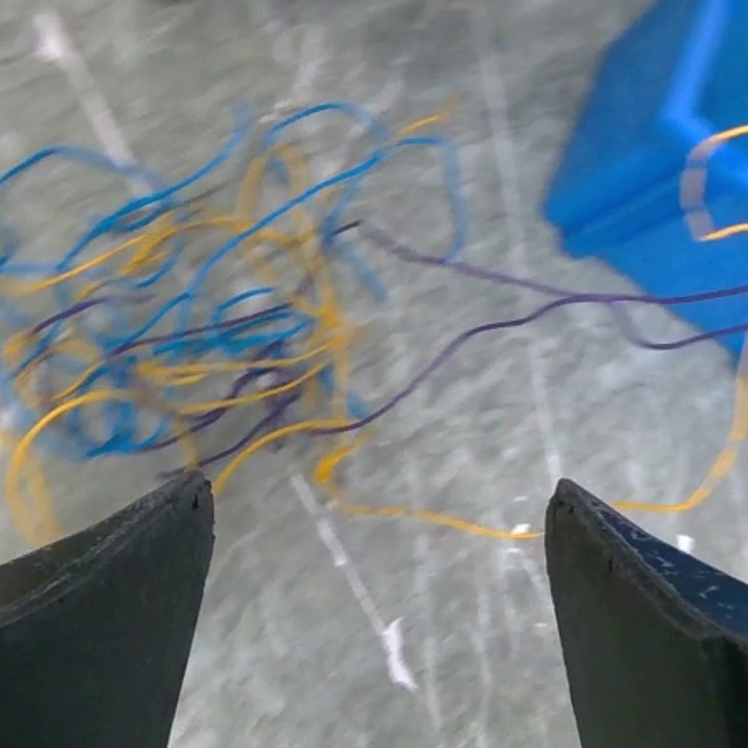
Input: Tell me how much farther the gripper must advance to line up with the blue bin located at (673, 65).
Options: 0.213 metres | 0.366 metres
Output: 0.213 metres
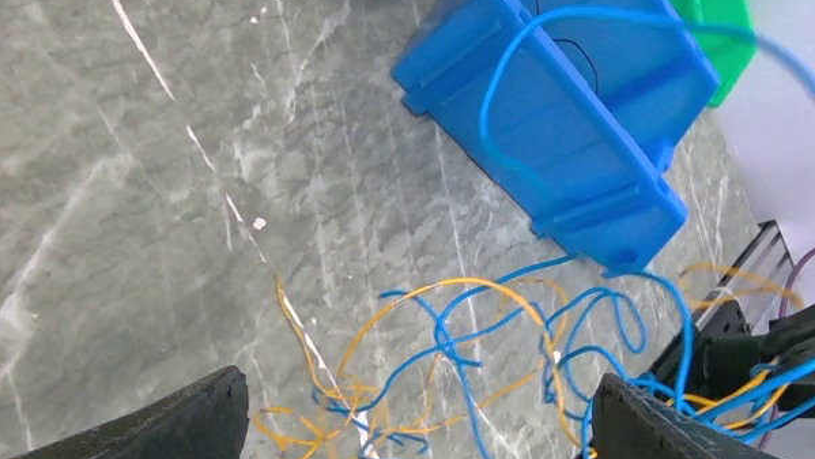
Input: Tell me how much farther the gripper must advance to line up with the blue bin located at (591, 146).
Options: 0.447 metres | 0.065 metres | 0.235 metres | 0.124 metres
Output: 0.235 metres
